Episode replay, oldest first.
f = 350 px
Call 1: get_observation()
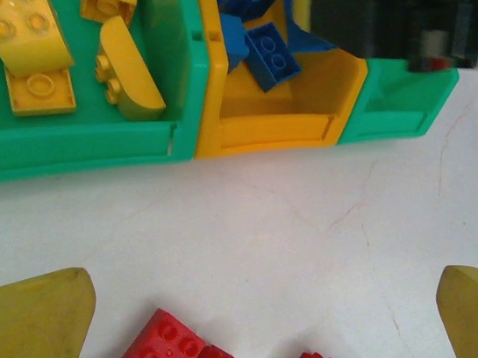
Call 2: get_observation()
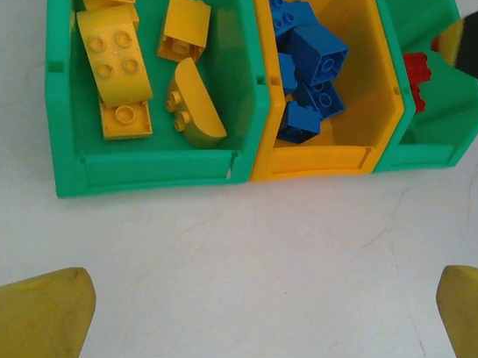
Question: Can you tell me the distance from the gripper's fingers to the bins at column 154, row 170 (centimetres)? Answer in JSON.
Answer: {"answer_cm": 13.8}

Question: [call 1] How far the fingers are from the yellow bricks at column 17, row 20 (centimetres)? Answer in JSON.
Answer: {"answer_cm": 18.2}

